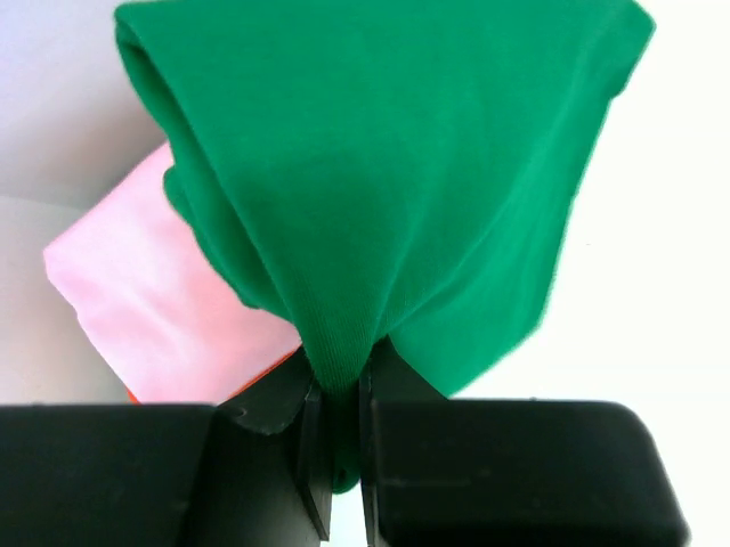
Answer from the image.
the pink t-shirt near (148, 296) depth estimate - 362mm
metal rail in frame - No
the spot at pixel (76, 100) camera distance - 329mm
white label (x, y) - Not visible
